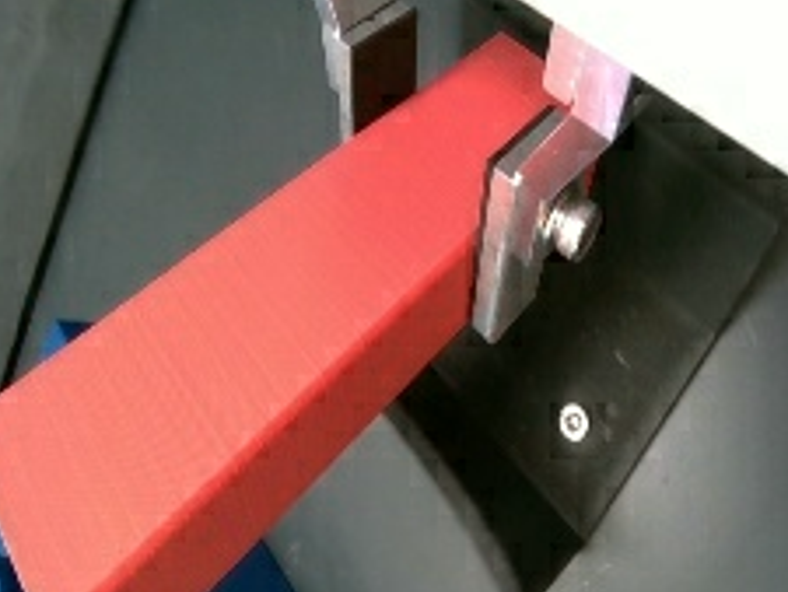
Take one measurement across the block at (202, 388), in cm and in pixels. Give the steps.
True size ≈ 16.3 cm
Edge pixels: (21, 575), (529, 53)
Size in the image = √((529 − 21)² + (575 − 53)²) = 728 px
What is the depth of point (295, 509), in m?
0.28
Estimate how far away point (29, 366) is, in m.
0.41
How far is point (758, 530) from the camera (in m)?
0.18
